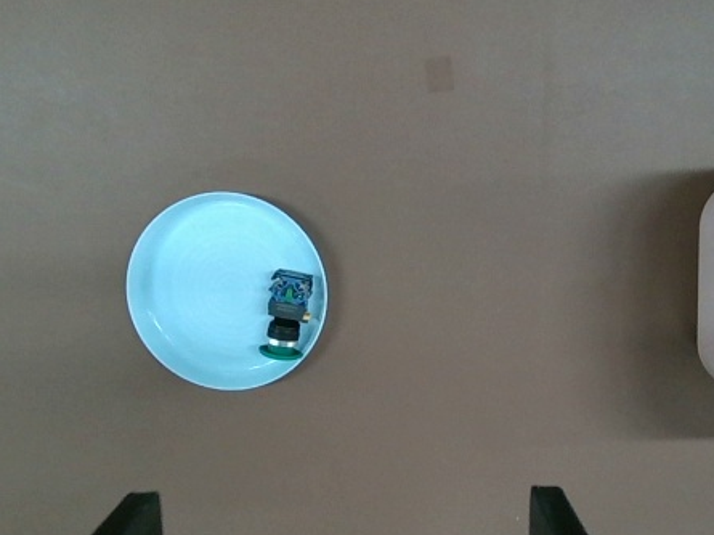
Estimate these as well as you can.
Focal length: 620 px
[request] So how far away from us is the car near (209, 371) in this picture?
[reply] no car in this image
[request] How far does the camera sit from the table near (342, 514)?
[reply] around 618 millimeters
